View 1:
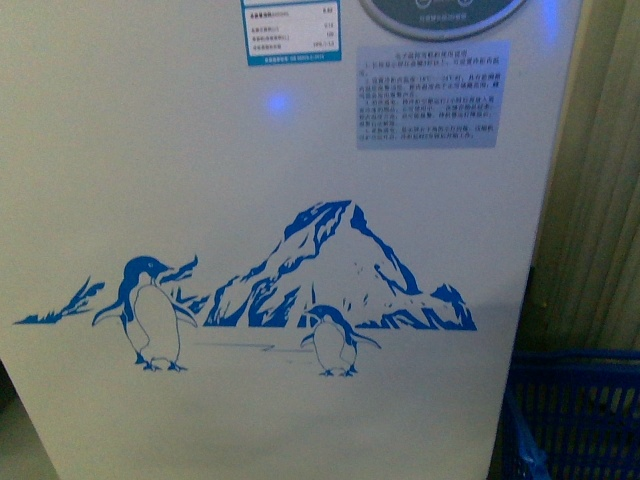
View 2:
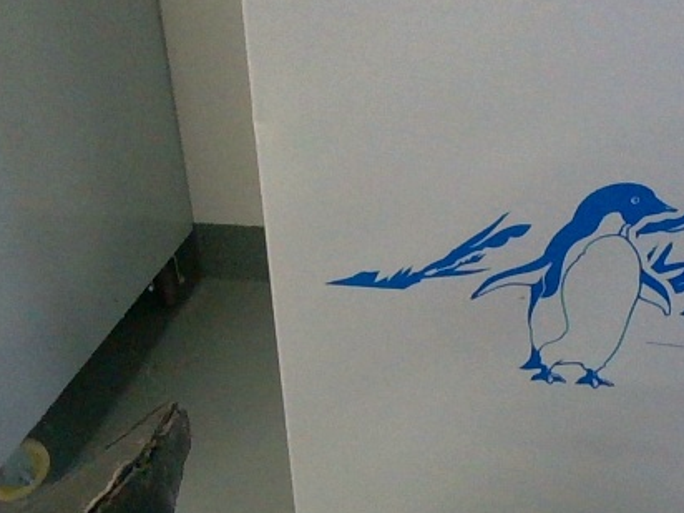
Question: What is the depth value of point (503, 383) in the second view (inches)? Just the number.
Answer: 15

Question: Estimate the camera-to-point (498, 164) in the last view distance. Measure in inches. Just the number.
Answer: 13

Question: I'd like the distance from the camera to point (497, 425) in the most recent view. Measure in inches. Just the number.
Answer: 16

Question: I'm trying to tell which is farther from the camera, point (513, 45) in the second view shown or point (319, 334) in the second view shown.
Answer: point (319, 334) in the second view shown

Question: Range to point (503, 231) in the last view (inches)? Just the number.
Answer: 14

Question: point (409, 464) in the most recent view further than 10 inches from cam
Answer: yes

